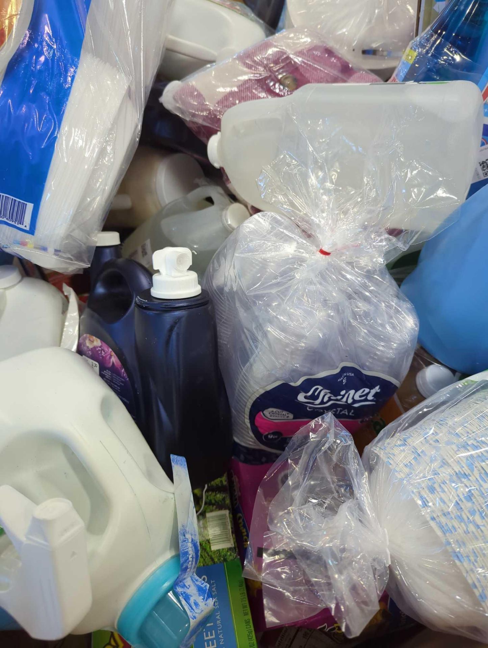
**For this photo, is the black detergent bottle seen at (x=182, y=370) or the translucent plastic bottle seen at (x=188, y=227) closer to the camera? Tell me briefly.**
The black detergent bottle, it seems.

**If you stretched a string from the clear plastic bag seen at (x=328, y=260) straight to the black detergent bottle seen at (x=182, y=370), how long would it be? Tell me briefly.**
Just about 0.171 m.

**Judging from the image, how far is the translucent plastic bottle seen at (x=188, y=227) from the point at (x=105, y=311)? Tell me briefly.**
Around 0.157 m.

